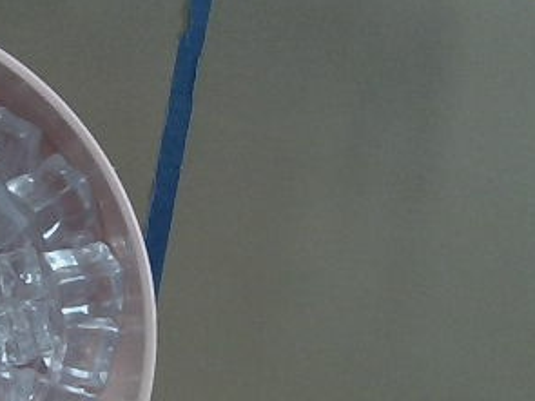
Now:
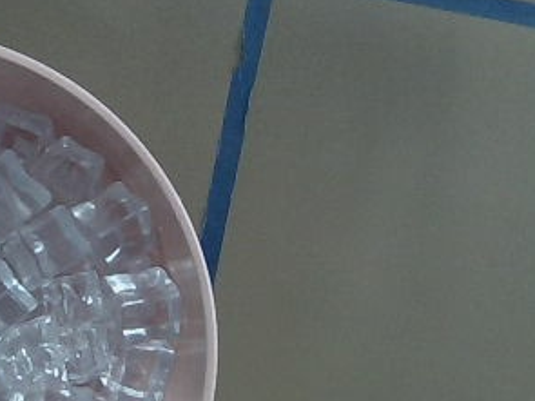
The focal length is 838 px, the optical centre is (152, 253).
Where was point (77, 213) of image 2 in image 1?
[12, 187]
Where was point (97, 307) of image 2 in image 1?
[36, 285]
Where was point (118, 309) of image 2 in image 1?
[57, 286]
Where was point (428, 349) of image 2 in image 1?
[385, 321]
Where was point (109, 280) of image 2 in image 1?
[48, 256]
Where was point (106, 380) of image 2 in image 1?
[48, 360]
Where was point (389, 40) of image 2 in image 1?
[340, 3]
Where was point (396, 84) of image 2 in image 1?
[348, 48]
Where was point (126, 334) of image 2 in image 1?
[65, 313]
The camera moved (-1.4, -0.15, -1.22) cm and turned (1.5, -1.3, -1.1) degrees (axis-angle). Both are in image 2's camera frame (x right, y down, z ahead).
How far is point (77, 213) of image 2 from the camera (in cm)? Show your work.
Same point in image 1: (12, 187)
Lens distortion: small
Without the rotation = (12, 187) rotated by (-1.5, 1.3, 1.1) degrees = (33, 207)
Shift in x = 33 - 77 = -44 px
Pixels from centre = 33 - 152 = -119 px
Depth = (focal length * move right - pixels from centre * move ahead) / shift = (838 * (-1.4) - (-119) * (-1.22)) / (-44) = (-1173.2 - 145.18) / (-44) = -1318.38 / (-44) = 30.0 cm
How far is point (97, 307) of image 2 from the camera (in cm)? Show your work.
Same point in image 1: (36, 285)
Lens distortion: small
Without the rotation = (36, 285) rotated by (-1.5, 1.3, 1.1) degrees = (54, 305)
Shift in x = 54 - 97 = -43 px
Pixels from centre = 54 - 152 = -98 px
Depth = (focal length * move right - pixels from centre * move ahead) / shift = (838 * (-1.4) - (-98) * (-1.22)) / (-43) = (-1173.2 - 119.56) / (-43) = -1292.76 / (-43) = 30.1 cm
